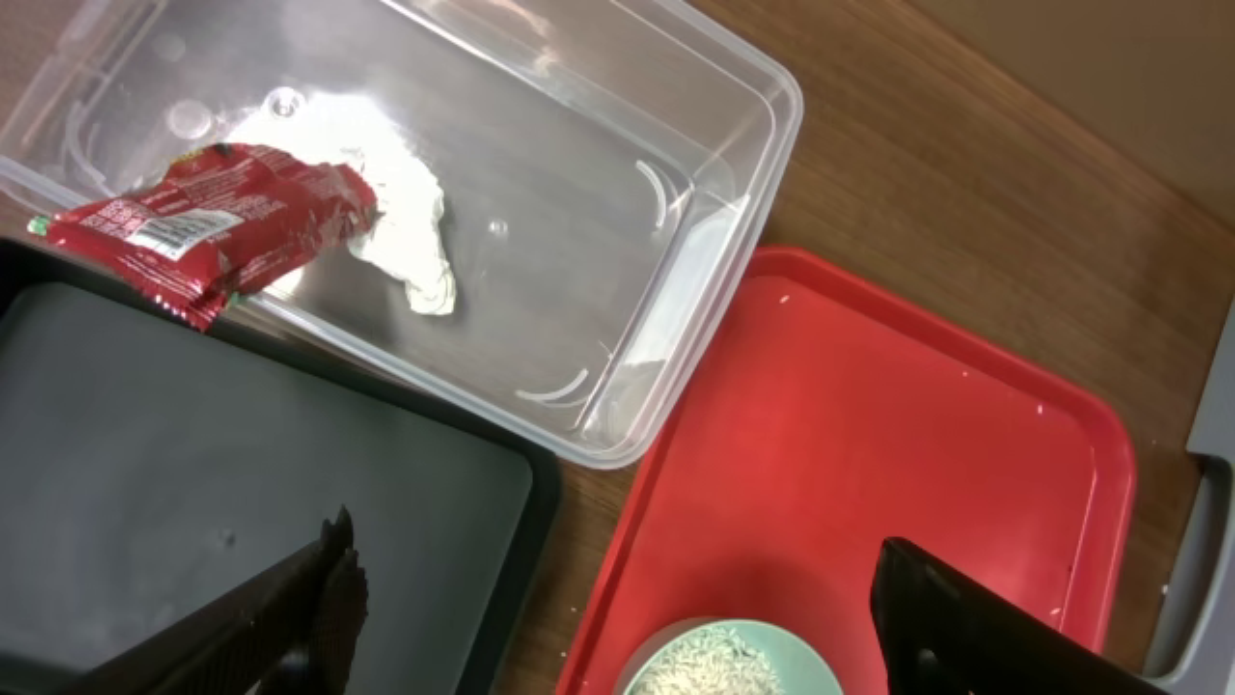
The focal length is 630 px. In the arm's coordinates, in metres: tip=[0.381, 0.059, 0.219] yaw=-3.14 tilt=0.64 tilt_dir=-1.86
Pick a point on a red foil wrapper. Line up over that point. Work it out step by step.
Red foil wrapper: pixel (207, 234)
Where the gripper would land: (518, 483)
Offset right in the image ≈ -0.108 m
Offset up in the image ≈ 0.083 m
Image right, in the arm's axes = (cos(yaw), sin(yaw)) = (cos(-3.14), sin(-3.14)) = (-1.000, -0.002)
Image up, in the arm's axes = (-sin(yaw), cos(yaw)) = (0.002, -1.000)
Move = offset right × image right + offset up × image up = -0.108 × (-1.000, -0.002) + 0.083 × (0.002, -1.000) = (0.108, -0.083) m
Target = tip + move = (0.381, 0.059) + (0.108, -0.083) = (0.489, -0.024) m
Distance to move = √(0.108² + (-0.083)²) = 0.136 m
Lined up already (within 0.02 m)? 0.136 ≥ 0.02, so no
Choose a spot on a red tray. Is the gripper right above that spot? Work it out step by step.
Red tray: pixel (863, 427)
Where the gripper would land: (518, 483)
Offset right in the image ≈ 0.197 m
Offset up in the image ≈ 0.032 m
Image right, in the arm's axes = (cos(yaw), sin(yaw)) = (cos(-3.14), sin(-3.14)) = (-1.000, -0.002)
Image up, in the arm's axes = (-sin(yaw), cos(yaw)) = (0.002, -1.000)
Move = offset right × image right + offset up × image up = 0.197 × (-1.000, -0.002) + 0.032 × (0.002, -1.000) = (-0.197, -0.032) m
Target = tip + move = (0.381, 0.059) + (-0.197, -0.032) = (0.184, 0.027) m
Distance to move = √((-0.197)² + (-0.032)²) = 0.200 m
Lined up (within 0.02 m)? 0.200 ≥ 0.02, so no
